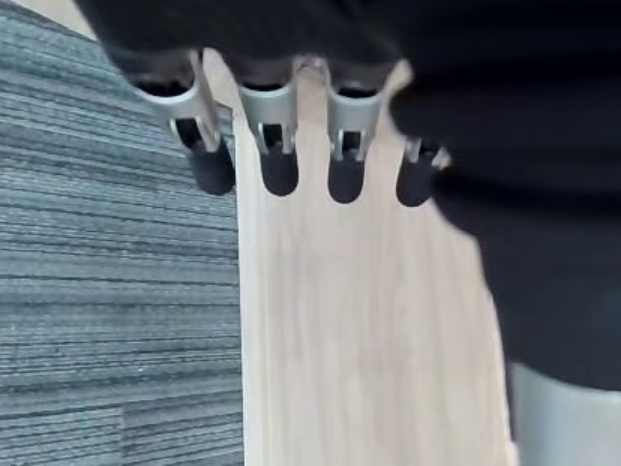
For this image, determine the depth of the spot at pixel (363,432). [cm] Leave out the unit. 46
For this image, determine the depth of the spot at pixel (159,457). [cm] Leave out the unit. 42
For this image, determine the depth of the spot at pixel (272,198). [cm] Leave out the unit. 47
